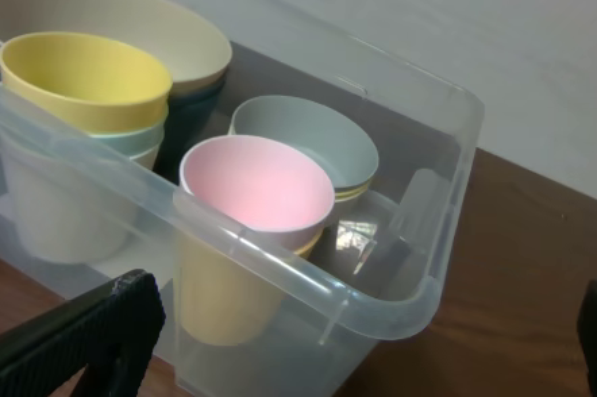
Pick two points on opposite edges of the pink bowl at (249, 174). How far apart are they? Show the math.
Physical size ≈ 7.1 cm
Edges: (196, 146), (325, 217)
Apparent size = √((325 − 196)² + (217 − 146)²) = 147 px
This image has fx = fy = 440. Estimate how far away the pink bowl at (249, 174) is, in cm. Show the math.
Distance = focal length × physical size ÷ apparent size = 440 × 7.1 ÷ 147 = 21.3 cm
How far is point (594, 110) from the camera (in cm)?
54.3
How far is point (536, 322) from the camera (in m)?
0.36
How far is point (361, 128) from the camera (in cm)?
37.4
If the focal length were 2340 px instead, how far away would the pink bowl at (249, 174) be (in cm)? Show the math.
Distance = focal length × physical size ÷ apparent size = 2340 × 7.1 ÷ 147 = 113.0 cm
